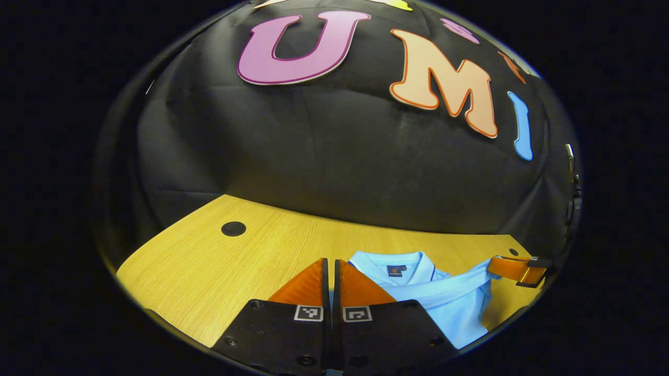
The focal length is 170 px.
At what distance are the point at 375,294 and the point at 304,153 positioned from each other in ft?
1.019

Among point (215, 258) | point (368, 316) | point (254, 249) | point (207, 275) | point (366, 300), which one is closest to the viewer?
point (368, 316)

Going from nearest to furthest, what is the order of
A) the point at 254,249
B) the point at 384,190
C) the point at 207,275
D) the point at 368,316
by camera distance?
the point at 368,316 < the point at 207,275 < the point at 254,249 < the point at 384,190

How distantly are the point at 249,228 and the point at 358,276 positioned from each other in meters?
0.273

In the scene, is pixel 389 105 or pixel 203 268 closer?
pixel 203 268

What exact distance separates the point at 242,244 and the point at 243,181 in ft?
0.624

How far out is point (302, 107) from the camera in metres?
0.295

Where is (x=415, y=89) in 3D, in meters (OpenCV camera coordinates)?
(0.169, -0.245, 0.256)

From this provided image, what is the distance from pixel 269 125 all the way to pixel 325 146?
0.439 ft

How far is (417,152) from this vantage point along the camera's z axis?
0.310 metres

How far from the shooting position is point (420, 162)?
317 mm

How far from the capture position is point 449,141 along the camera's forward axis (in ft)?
0.949

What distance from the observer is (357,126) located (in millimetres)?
304

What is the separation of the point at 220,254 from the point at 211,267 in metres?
0.036

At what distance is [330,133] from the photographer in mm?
314

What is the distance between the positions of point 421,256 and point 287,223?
292 mm

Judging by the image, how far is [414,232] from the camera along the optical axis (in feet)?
1.249

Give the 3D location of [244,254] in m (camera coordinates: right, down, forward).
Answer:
(-0.150, 0.118, 0.233)

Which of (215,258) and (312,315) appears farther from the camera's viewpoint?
(215,258)

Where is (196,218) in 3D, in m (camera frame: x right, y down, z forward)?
(-0.319, 0.069, 0.284)

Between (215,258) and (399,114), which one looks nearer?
(215,258)

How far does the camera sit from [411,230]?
0.387 m

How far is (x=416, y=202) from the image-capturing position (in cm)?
35.1
